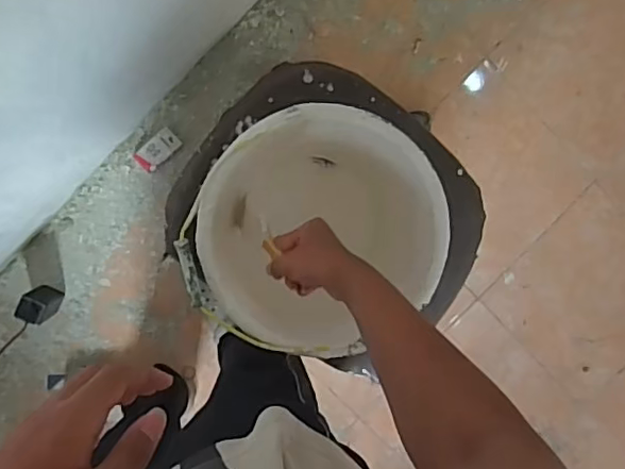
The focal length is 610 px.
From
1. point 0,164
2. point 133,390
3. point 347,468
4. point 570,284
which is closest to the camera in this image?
point 133,390

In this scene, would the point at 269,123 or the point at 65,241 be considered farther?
the point at 65,241

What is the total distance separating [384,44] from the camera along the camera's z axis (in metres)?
1.313

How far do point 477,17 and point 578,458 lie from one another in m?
1.041

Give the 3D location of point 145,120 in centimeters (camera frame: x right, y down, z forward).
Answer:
(-34.4, -23.4, 124.7)

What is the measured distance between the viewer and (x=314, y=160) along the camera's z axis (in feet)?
2.831

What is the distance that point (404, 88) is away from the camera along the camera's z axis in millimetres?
1320

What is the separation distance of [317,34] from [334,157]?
558 millimetres

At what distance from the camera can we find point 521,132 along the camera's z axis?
1364 mm

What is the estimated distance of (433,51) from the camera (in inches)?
52.01

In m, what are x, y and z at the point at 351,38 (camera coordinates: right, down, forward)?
(0.084, -0.424, 1.311)

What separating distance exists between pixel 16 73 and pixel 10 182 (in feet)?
1.023

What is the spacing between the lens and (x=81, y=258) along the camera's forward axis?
1.280 metres

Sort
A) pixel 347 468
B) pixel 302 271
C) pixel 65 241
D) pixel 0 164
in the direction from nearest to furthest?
pixel 347 468
pixel 302 271
pixel 0 164
pixel 65 241

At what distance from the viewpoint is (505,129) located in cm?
135.9

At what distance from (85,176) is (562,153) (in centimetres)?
103.9

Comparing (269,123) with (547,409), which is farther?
(547,409)

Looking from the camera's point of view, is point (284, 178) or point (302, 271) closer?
point (302, 271)

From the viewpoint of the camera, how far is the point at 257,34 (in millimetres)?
1281

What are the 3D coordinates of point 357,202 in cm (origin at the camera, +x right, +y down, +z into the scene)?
(6.3, -4.5, 85.1)

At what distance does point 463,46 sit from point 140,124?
0.716 metres

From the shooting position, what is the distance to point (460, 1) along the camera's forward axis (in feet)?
4.324

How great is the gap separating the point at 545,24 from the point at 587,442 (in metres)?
0.972
